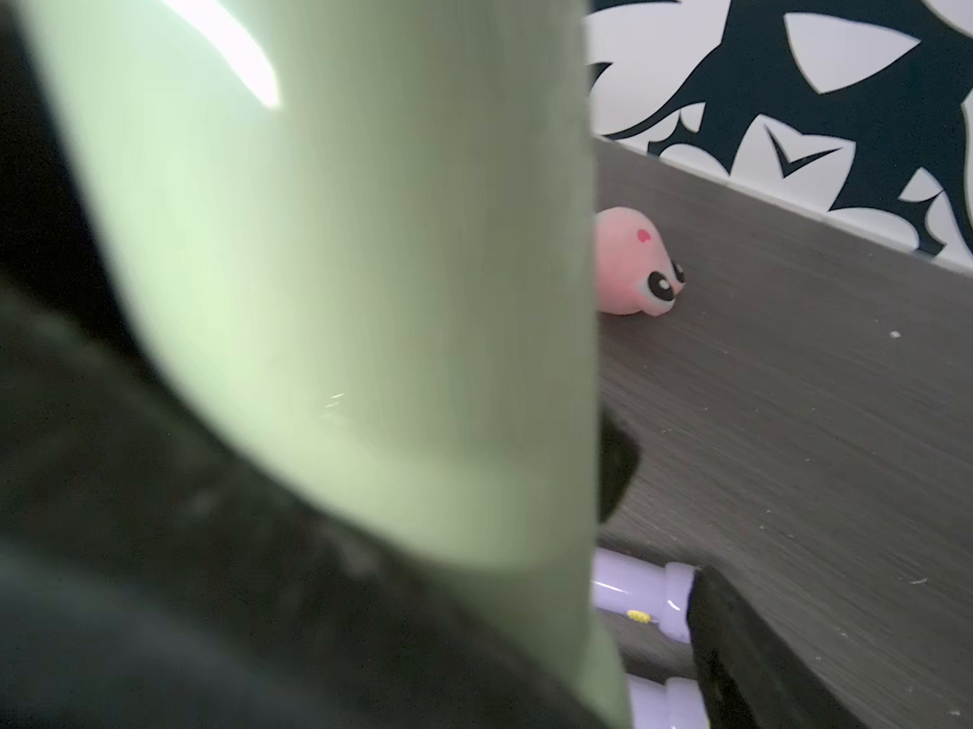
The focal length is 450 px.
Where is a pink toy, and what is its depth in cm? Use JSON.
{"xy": [638, 273], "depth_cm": 39.8}
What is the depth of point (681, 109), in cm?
55.6
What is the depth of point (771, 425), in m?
0.398
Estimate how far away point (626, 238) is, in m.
0.402
